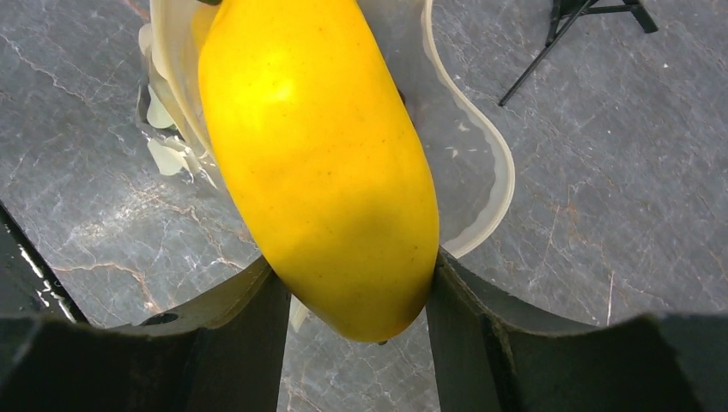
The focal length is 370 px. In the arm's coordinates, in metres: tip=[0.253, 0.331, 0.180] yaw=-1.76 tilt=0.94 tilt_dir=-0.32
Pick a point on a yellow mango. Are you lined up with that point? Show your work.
Yellow mango: at (318, 154)
Where the gripper would land if it went straight down: (358, 248)
Error right in the picture: about -0.019 m
Error up in the picture: about 0.026 m
Picture right, in the arm's axes = (cos(yaw), sin(yaw)) = (cos(-1.76), sin(-1.76)) = (-0.188, -0.982)
Picture up, in the arm's axes = (-sin(yaw), cos(yaw)) = (0.982, -0.188)
Move = error right * picture right + error up * picture up = -0.019 * (-0.188, -0.982) + 0.026 * (0.982, -0.188) = (0.029, 0.014) m
Target = tip + move = (0.253, 0.331) + (0.029, 0.014) = (0.282, 0.345) m
Distance to move = sqrt(0.029^2 + 0.014^2) = 0.032 m
Lined up (within 0.02 m)? 0.032 >= 0.02, so no
